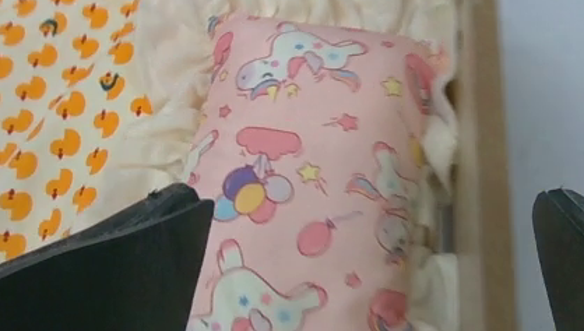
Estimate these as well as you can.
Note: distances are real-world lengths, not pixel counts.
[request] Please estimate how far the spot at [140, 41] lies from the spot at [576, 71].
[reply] 36 centimetres
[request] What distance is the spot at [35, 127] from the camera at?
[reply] 36 centimetres
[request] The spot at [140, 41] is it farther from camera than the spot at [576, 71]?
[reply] no
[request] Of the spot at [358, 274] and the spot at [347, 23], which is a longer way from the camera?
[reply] the spot at [347, 23]
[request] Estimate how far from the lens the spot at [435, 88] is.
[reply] 31 centimetres
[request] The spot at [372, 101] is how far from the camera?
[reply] 29 centimetres
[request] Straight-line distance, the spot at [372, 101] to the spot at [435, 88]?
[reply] 4 centimetres
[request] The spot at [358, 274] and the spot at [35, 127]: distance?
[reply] 21 centimetres
